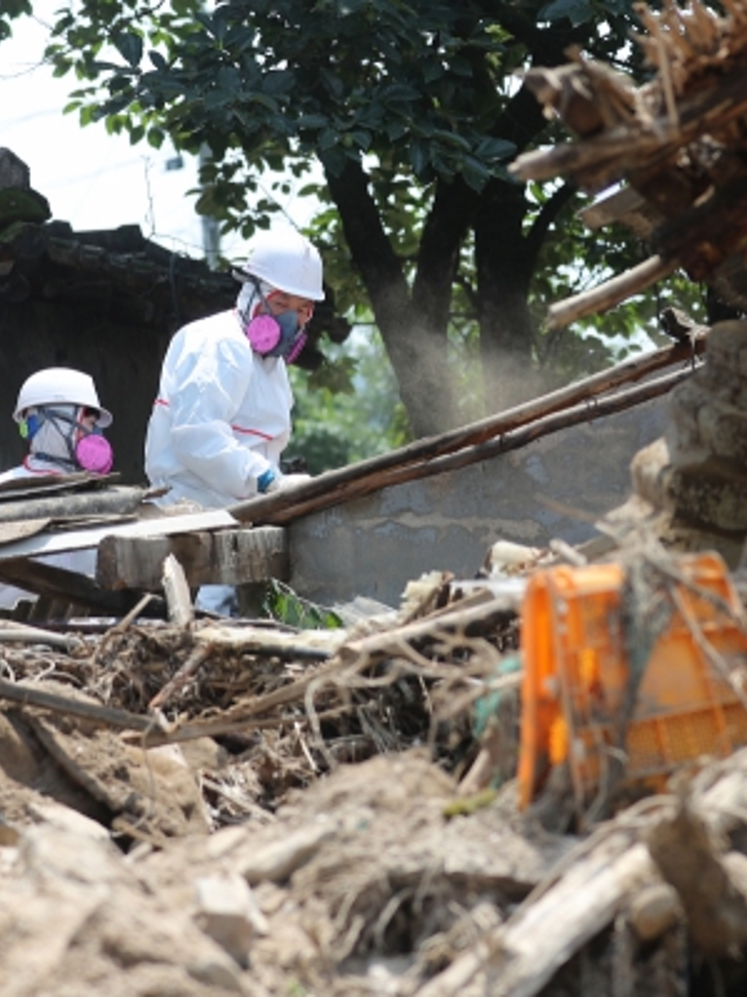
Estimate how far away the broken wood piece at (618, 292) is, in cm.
530.1
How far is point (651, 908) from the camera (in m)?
3.650
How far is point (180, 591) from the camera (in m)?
7.293
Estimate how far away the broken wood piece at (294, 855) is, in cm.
425.8
